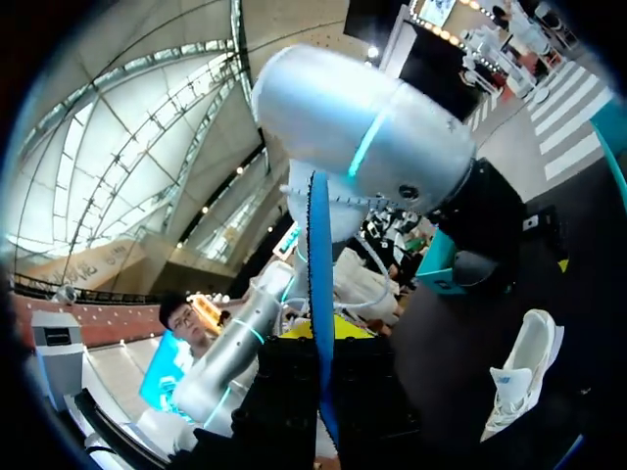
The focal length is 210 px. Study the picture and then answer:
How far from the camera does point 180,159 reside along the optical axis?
395.1 cm

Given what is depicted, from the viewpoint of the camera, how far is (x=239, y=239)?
6.620 m

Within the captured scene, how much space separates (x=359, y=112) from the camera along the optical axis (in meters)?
0.119

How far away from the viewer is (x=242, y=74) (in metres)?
3.954

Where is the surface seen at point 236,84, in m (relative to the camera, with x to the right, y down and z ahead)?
(-2.485, -4.282, 4.035)

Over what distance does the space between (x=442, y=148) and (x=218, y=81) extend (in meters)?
6.057

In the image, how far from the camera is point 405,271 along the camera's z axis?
6.109ft

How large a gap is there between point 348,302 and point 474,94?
237.57 inches

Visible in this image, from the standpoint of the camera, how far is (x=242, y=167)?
5.744 meters

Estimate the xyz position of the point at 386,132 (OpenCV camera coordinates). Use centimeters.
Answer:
(3.9, -7.2, 12.0)

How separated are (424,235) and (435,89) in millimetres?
4506

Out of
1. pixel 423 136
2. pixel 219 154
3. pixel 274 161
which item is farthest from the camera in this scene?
pixel 274 161

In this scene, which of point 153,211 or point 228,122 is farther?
point 228,122

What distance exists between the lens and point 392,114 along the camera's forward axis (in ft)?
0.379

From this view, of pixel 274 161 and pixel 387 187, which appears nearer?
pixel 387 187

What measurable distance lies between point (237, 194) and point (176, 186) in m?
2.087

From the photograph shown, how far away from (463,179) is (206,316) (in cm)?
541.7

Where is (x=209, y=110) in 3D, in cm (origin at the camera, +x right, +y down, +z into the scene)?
(-303.7, -336.4, 386.8)

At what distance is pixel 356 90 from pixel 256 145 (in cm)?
680.2

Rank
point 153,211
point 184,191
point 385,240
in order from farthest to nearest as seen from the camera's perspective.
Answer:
point 184,191 > point 153,211 > point 385,240

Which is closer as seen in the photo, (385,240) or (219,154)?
(385,240)

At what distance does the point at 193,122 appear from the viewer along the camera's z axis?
3714mm

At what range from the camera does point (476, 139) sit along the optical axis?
309.5 cm
